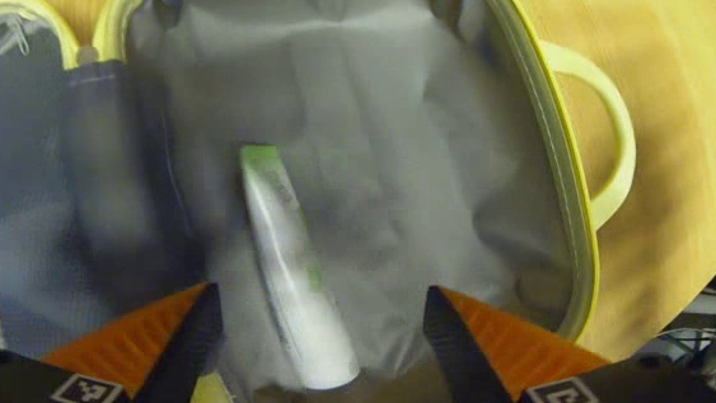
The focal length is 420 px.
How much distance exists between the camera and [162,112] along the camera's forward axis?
8.11 inches

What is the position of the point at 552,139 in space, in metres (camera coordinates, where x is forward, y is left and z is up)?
(0.228, -0.120, 0.038)

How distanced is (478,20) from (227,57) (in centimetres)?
16.3

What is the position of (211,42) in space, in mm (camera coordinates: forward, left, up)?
(220, 90, 108)

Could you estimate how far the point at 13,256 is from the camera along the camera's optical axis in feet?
0.536

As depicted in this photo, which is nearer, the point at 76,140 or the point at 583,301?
the point at 76,140

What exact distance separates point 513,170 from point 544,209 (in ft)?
0.116

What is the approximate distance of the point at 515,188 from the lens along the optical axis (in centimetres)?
25.0

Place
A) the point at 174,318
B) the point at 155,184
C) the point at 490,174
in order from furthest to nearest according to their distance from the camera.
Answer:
the point at 490,174 > the point at 155,184 > the point at 174,318

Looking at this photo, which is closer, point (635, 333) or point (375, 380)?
point (375, 380)

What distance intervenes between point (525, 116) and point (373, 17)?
0.126 metres

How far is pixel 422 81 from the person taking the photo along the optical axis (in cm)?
25.5

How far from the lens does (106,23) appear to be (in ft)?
0.507

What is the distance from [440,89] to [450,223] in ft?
0.326

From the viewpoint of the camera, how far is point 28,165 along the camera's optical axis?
16.4cm

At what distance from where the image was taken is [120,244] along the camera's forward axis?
155 millimetres

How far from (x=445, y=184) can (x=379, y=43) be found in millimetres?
116

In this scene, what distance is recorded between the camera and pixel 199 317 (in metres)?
0.134

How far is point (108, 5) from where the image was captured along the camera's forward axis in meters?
0.153

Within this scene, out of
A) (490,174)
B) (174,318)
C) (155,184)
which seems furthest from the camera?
(490,174)

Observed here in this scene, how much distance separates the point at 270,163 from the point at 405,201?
8.9 cm

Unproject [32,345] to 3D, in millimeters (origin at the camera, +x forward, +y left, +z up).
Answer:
(167, 181, -109)

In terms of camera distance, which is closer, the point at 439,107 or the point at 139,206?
the point at 139,206
